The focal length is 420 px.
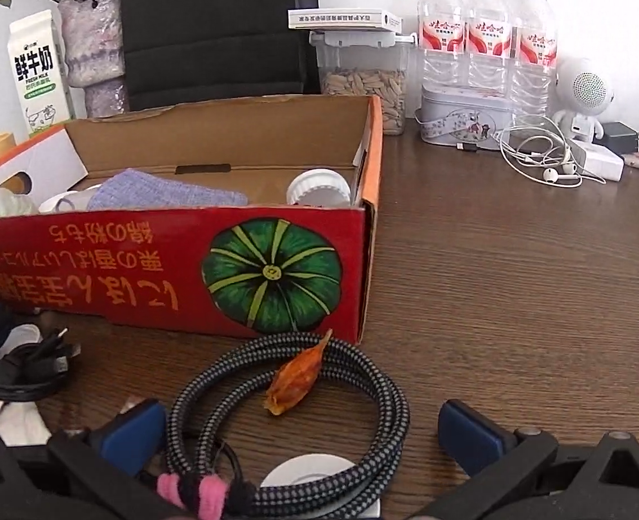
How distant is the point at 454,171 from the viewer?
38.3cm

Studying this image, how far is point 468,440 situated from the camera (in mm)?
104

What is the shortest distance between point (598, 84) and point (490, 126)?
18.4 cm

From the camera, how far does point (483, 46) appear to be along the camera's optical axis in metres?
0.455

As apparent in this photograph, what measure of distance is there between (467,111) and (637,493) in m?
0.446

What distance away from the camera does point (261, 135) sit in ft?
1.205

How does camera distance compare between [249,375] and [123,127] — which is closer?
[249,375]

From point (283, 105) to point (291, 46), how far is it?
154mm

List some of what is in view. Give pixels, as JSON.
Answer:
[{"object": "coiled black-and-white braided cable", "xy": [303, 406]}]

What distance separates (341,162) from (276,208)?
0.234 meters

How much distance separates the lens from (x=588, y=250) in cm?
26.4

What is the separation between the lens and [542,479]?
72 mm

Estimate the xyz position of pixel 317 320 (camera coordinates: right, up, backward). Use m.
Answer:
(-0.001, -0.026, -0.180)

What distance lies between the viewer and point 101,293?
19.0cm

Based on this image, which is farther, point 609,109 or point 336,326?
point 609,109

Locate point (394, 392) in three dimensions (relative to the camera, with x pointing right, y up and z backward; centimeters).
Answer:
(2.7, -4.7, -14.4)

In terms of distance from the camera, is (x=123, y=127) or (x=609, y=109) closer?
(x=123, y=127)

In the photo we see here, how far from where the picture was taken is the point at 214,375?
162mm
